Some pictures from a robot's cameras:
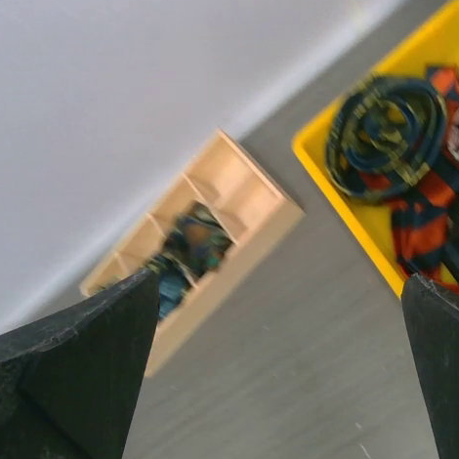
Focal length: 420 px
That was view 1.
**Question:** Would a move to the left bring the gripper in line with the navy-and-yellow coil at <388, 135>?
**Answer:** Nope.

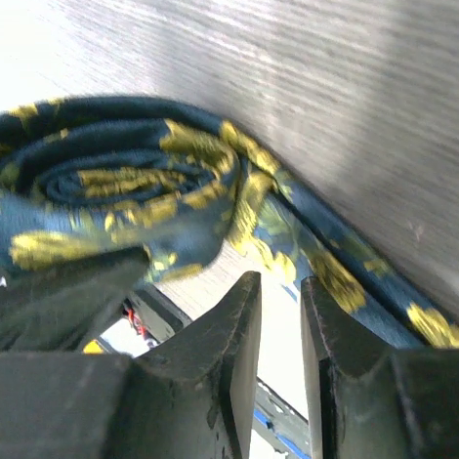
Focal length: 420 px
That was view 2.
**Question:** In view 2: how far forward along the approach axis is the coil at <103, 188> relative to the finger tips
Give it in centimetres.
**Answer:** 1.2 cm.

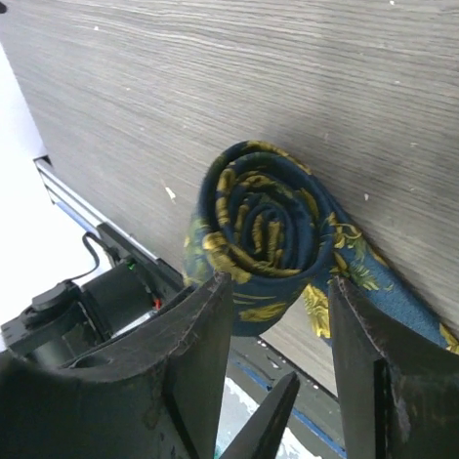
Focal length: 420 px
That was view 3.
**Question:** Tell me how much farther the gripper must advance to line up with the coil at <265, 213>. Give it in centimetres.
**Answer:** 4.8 cm.

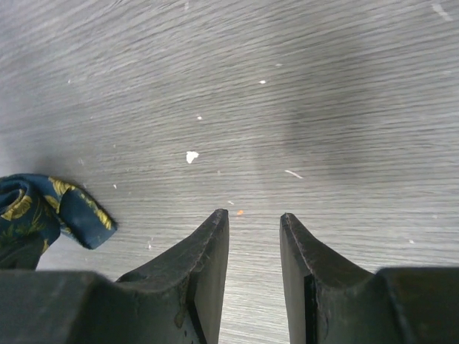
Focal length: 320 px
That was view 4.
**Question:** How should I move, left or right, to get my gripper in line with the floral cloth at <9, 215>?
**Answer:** Left.

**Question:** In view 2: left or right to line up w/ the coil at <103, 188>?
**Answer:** Left.

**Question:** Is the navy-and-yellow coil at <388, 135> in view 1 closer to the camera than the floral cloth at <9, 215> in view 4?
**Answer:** Nope.

